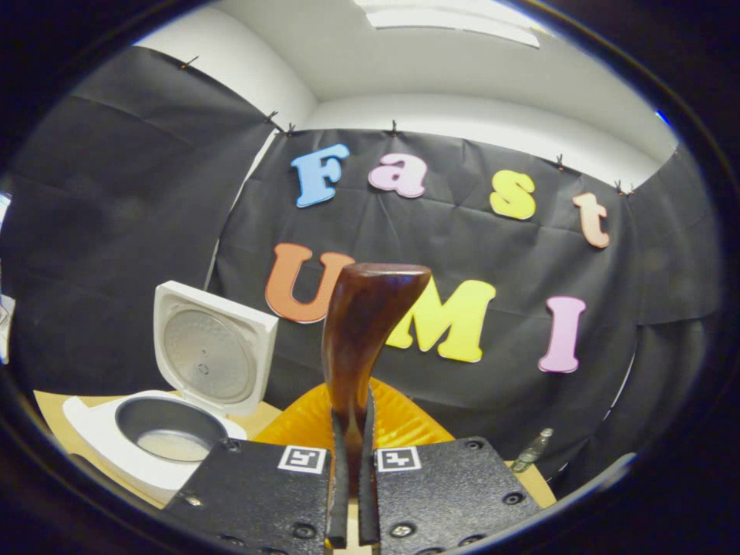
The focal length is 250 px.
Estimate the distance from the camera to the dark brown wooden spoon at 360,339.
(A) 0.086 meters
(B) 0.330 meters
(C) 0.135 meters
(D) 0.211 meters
A

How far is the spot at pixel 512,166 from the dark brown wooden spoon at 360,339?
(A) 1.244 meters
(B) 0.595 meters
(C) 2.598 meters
A

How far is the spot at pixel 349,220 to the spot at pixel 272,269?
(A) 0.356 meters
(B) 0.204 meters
A

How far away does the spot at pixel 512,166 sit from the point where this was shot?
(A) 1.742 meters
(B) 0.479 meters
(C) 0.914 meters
C

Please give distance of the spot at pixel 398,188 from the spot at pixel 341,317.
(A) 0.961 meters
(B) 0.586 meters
A

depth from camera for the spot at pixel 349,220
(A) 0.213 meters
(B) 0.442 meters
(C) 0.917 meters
C

